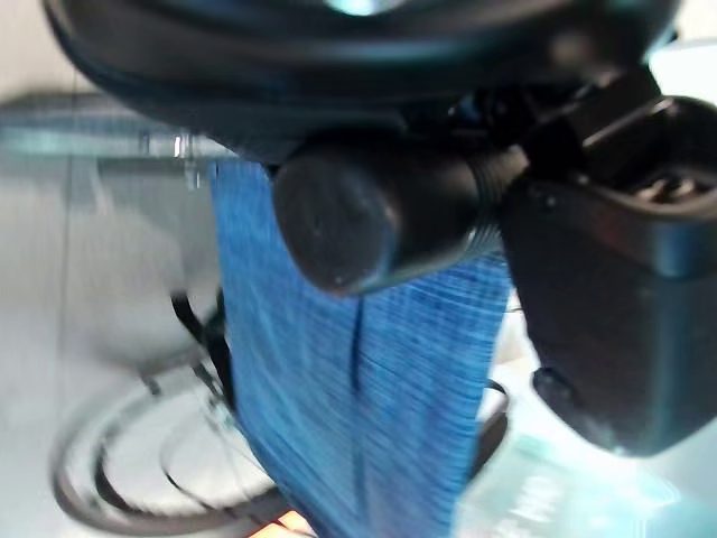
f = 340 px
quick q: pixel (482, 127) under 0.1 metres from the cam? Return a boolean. true
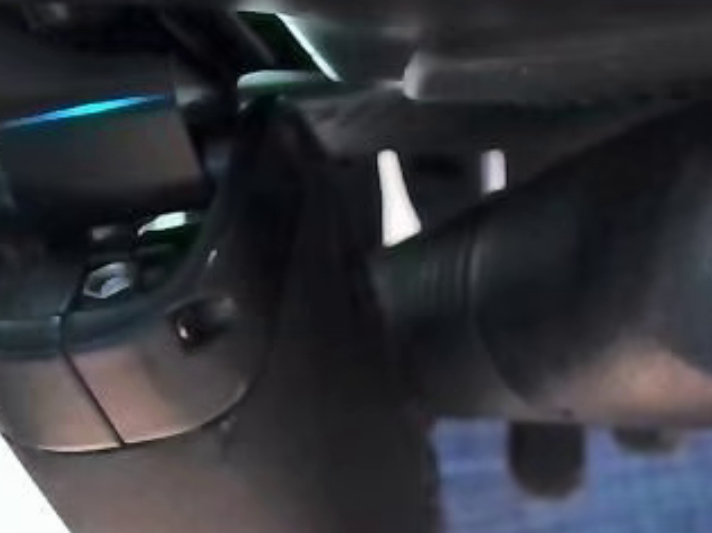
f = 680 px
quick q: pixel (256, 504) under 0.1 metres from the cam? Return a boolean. true
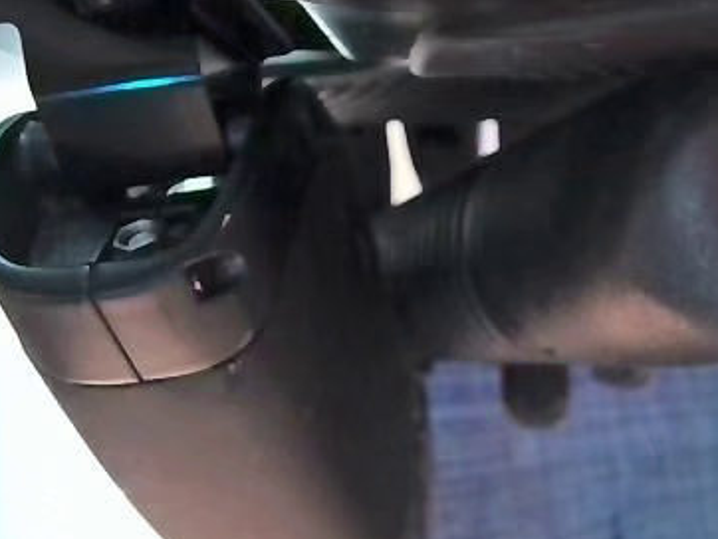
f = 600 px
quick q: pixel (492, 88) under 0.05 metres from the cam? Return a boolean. false
